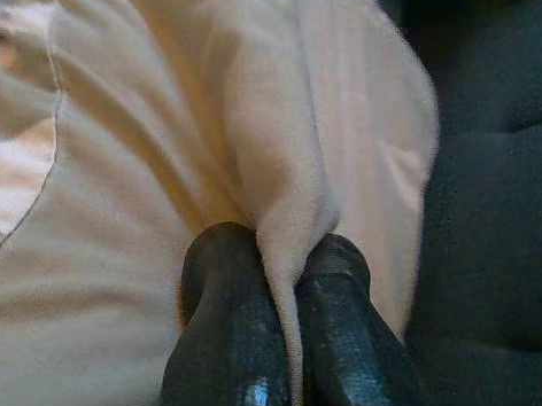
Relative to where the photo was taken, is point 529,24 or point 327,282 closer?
point 327,282

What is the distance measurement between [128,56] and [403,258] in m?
0.32

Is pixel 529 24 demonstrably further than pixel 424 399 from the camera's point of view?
Yes

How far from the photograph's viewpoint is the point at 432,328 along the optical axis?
1.402ft

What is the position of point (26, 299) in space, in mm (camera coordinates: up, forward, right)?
(-19, 85, -47)

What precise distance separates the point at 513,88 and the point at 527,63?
0.117ft

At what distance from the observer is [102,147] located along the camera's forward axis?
0.11 metres

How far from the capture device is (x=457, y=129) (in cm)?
54.7

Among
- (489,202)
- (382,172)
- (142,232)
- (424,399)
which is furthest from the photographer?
(489,202)

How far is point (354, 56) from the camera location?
40.8cm

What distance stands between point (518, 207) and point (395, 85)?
162mm

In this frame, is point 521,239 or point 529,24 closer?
point 521,239

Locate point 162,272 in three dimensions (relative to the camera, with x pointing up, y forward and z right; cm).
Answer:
(-1.5, 9.8, -2.4)

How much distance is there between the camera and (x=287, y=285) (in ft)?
0.23

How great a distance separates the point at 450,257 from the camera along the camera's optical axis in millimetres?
457

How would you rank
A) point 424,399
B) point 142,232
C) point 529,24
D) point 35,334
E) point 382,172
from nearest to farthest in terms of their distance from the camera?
point 424,399 → point 35,334 → point 142,232 → point 382,172 → point 529,24

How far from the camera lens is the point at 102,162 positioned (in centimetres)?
11.3

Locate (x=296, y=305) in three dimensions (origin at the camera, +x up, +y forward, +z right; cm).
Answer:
(-1.5, 6.9, 0.4)

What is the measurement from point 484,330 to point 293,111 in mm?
376

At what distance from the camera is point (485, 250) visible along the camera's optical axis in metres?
0.44

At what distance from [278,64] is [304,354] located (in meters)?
0.07

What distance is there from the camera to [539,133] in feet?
1.57
